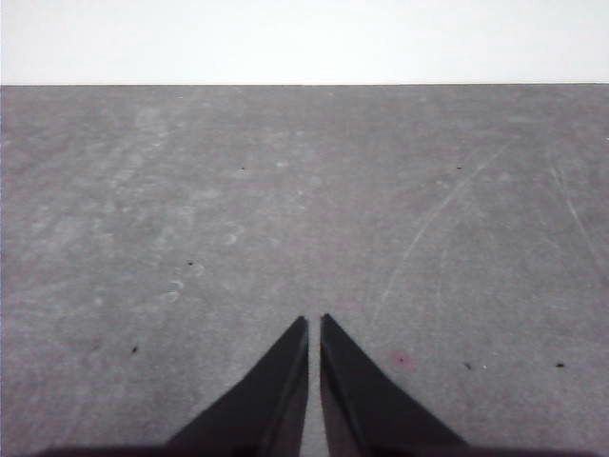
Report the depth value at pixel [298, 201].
403 mm
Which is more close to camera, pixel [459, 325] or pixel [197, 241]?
Pixel [459, 325]
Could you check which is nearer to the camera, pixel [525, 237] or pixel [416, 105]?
Pixel [525, 237]
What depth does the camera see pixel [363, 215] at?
382 mm
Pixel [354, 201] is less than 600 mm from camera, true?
Yes
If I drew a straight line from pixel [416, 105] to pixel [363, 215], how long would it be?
304 mm
